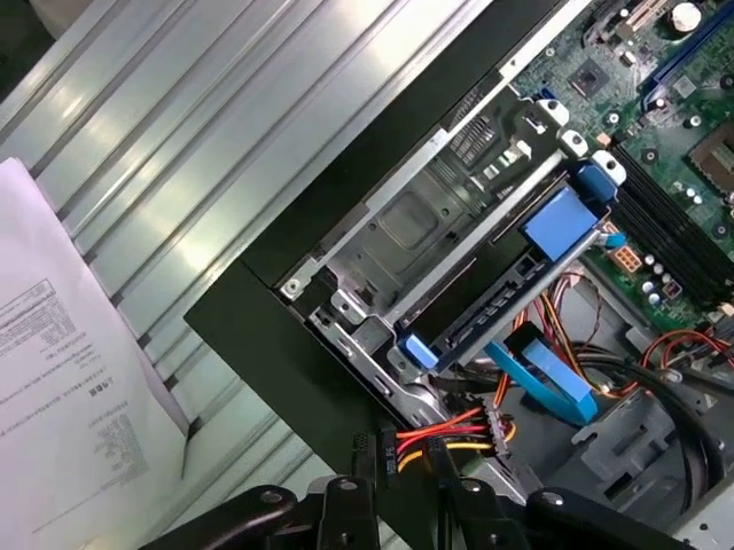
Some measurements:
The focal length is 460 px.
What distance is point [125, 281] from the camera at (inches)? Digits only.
14
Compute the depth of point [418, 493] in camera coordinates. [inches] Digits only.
7
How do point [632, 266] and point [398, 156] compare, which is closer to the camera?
point [398, 156]
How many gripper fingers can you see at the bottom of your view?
Two
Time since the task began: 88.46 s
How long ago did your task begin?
My task began 88.46 seconds ago.
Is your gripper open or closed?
Slightly open
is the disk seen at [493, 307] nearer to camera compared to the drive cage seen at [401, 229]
Yes.
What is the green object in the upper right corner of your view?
A circuit board
